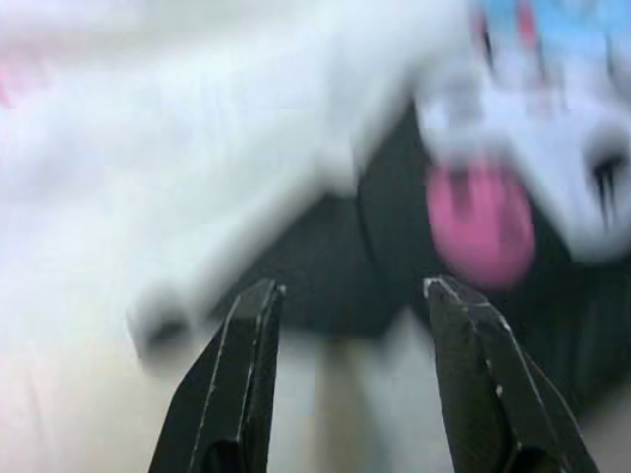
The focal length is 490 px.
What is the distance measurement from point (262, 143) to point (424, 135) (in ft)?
0.189

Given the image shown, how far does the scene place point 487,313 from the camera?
84 millimetres

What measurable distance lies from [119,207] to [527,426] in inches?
5.34

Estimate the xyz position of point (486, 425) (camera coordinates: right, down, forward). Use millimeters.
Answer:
(25, 28, 73)

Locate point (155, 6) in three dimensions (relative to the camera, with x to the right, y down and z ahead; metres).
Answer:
(-0.069, -0.098, 0.214)

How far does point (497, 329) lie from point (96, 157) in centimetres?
14.6

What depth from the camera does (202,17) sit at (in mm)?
211

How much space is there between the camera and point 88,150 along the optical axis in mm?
174

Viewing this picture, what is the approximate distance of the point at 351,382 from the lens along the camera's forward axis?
13.7 centimetres

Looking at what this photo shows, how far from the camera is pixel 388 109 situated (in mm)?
183

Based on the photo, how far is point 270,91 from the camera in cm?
18.5

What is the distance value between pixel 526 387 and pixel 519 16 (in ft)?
0.609

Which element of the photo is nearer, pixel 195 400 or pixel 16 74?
pixel 195 400

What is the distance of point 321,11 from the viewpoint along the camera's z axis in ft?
0.680

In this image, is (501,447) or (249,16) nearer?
(501,447)

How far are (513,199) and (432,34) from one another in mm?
78

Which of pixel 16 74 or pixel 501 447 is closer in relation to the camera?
pixel 501 447

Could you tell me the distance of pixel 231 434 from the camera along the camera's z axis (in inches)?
2.59

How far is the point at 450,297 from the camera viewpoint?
0.094 meters

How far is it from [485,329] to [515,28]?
168 mm

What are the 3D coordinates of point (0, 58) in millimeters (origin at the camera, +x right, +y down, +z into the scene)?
(-125, -71, 198)
